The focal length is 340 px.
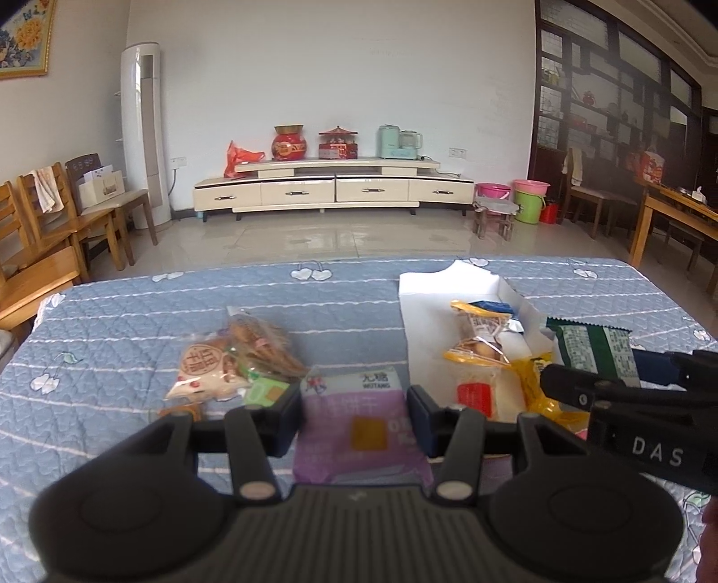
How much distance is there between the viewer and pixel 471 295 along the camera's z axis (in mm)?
495

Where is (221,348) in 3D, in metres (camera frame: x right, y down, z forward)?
(-0.143, 0.034, 0.333)

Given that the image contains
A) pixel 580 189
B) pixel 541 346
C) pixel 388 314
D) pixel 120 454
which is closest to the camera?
pixel 120 454

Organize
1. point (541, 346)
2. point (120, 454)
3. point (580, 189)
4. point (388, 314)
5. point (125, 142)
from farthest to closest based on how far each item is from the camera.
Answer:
point (580, 189)
point (125, 142)
point (388, 314)
point (541, 346)
point (120, 454)

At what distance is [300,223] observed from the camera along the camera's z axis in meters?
2.533

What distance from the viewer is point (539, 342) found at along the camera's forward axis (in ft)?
1.221

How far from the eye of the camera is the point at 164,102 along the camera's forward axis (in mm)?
2187

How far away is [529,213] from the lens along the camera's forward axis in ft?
8.578

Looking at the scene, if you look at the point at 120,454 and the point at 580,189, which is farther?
the point at 580,189

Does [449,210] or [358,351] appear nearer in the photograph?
[358,351]

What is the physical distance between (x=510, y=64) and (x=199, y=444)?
342.6 centimetres

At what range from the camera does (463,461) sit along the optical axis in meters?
0.070

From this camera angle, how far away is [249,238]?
2.256 m

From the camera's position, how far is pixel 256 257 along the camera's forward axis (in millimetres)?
1967

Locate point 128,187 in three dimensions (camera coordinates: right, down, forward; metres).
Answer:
(-1.985, -1.124, 2.271)

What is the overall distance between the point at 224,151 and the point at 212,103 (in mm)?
473

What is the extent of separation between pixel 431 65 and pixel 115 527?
10.292 feet

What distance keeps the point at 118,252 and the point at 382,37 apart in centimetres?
260.3

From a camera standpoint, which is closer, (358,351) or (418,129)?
(358,351)

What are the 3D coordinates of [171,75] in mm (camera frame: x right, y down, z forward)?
(-1644, -2134, 2053)

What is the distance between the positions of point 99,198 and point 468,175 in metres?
3.021

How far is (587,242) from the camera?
236.7cm

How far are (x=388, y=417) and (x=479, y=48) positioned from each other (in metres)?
3.274
